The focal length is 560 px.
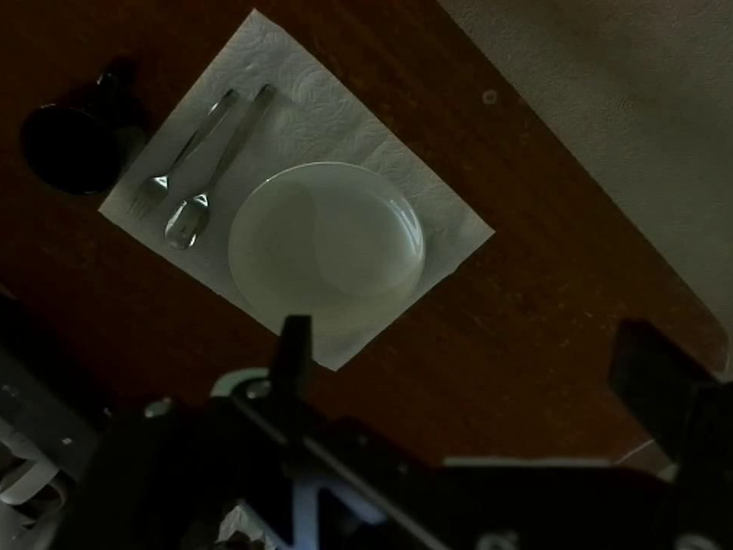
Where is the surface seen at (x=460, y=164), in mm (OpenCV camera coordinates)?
(101, -119, 605)

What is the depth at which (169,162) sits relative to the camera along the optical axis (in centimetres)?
57.9

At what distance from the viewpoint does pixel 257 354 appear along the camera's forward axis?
724 millimetres

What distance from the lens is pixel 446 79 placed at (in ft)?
1.832

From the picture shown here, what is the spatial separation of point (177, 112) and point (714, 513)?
1.858ft

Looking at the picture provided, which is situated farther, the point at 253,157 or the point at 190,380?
the point at 190,380

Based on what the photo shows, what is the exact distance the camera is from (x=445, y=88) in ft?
1.849

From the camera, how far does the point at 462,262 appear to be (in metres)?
0.668

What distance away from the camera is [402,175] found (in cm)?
60.3

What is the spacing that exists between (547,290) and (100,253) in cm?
53.5

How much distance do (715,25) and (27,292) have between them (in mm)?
1367

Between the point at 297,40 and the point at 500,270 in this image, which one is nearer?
the point at 297,40

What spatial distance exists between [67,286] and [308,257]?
0.287m

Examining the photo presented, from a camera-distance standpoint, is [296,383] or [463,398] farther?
[463,398]

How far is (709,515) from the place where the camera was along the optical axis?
75 mm

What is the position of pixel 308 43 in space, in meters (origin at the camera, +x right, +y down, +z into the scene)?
(-0.055, -0.220, 0.532)

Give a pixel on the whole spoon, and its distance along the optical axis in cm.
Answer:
(233, 146), 57.4 cm

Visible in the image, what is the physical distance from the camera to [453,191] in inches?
24.34
